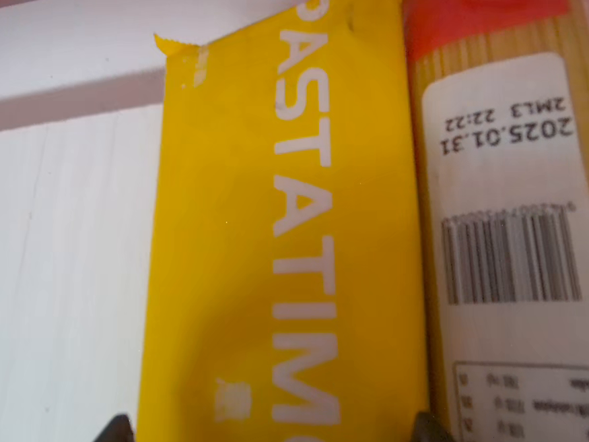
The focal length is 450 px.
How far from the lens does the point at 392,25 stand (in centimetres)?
13.6

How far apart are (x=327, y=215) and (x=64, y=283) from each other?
10.9cm

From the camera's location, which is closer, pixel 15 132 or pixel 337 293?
pixel 337 293

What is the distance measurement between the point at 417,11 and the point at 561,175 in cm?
6.3

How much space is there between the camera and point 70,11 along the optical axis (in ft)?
0.99

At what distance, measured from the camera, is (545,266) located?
0.344 feet

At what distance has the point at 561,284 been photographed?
10.2 cm

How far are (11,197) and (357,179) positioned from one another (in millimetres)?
149

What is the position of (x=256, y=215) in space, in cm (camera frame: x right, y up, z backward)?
(-1.1, 0.2, -12.3)

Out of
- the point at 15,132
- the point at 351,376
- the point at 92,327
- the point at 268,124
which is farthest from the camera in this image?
the point at 15,132

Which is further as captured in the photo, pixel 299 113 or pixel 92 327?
pixel 92 327

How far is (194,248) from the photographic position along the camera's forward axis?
0.13 meters

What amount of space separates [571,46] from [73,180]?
17.2 cm

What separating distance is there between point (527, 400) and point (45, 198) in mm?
175

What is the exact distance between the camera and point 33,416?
15.6 centimetres

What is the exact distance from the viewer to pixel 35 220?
0.581 feet

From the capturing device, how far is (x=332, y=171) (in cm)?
12.2

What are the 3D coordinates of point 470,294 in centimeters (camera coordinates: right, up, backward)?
(4.1, -1.6, -11.2)

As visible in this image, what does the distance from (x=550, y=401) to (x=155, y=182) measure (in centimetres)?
13.4

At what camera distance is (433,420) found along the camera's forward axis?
0.301 feet

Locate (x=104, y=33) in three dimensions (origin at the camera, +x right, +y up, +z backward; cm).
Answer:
(-12.9, 11.9, -28.8)

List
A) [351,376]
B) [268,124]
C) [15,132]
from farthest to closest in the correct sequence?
[15,132], [268,124], [351,376]
